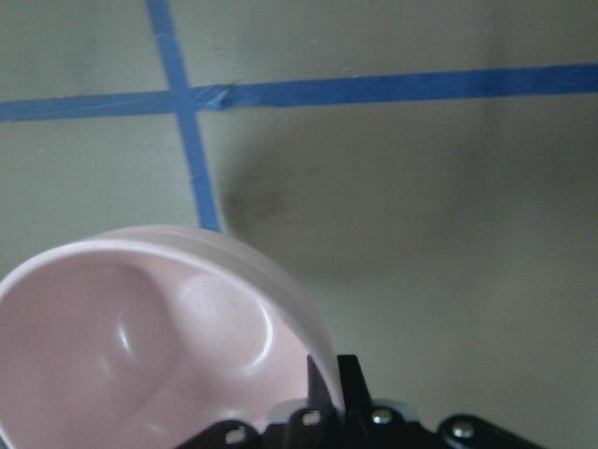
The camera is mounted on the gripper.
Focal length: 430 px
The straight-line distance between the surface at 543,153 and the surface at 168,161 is 16.0 cm.
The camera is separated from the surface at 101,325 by 17.2 cm.
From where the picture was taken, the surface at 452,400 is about 23.4 cm away.
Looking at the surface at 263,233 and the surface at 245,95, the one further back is the surface at 263,233.
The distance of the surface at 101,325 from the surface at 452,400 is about 18.1 cm.
